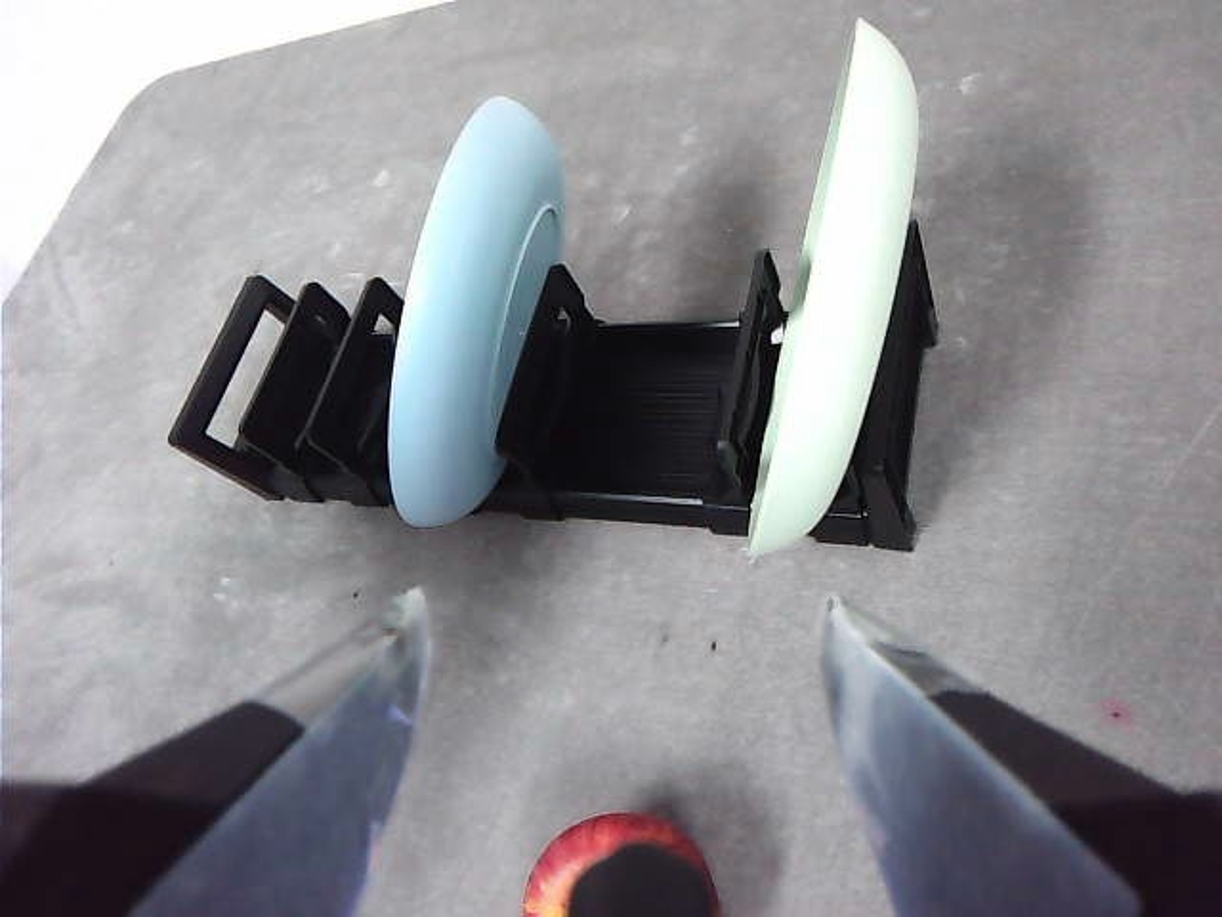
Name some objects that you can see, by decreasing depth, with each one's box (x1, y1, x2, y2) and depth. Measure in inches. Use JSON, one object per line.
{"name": "blue plate", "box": [388, 97, 563, 527], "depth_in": 12.8}
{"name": "red apple", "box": [523, 812, 720, 917], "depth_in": 12.3}
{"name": "light green plate", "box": [748, 21, 918, 556], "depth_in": 9.5}

